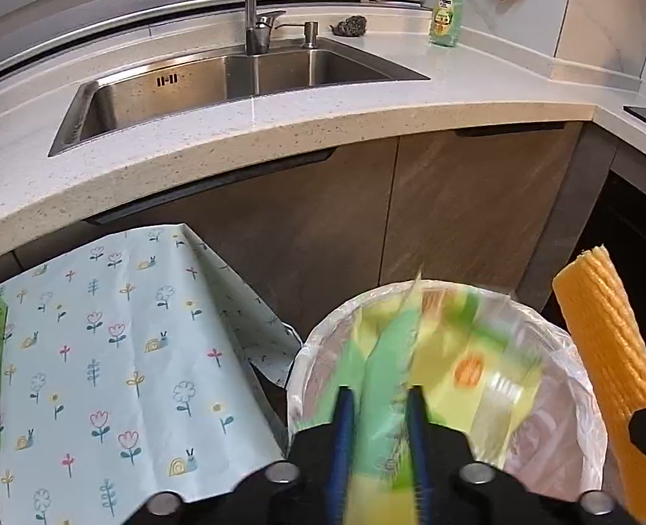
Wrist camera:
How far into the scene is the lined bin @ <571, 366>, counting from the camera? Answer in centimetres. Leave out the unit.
27.3
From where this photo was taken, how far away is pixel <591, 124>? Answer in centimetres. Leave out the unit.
67.3
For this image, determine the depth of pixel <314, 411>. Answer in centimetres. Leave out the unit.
27.2
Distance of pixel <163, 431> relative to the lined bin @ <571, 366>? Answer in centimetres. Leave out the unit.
31.6
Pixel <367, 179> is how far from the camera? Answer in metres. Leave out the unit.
0.536
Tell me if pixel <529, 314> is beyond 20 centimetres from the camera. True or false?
True
